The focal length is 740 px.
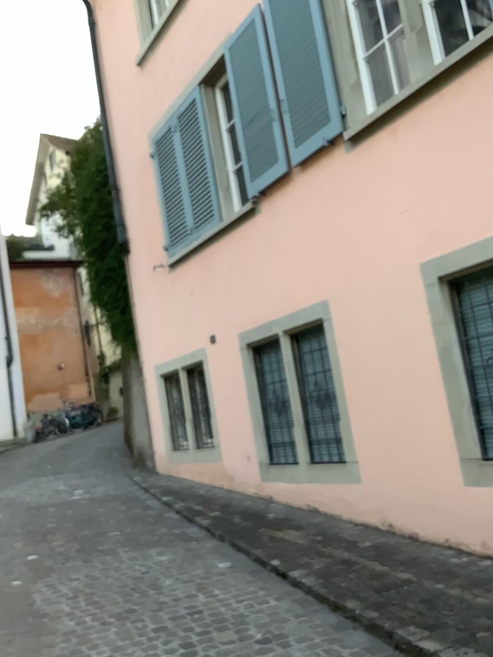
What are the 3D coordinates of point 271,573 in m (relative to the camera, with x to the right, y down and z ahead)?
(0.16, 1.57, 4.75)

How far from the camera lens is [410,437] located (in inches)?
195

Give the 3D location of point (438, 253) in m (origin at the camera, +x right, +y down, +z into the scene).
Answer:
(1.17, -0.46, 4.49)

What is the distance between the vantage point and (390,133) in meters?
4.86

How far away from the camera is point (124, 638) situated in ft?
12.8

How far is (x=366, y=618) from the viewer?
377 centimetres

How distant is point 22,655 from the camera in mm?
3796

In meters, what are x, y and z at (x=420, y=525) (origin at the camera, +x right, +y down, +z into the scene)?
(1.16, 1.32, 4.93)

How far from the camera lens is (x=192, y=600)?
4.37m

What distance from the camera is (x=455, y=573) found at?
4.09 m

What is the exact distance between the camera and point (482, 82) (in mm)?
4114

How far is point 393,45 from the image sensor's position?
4793 millimetres
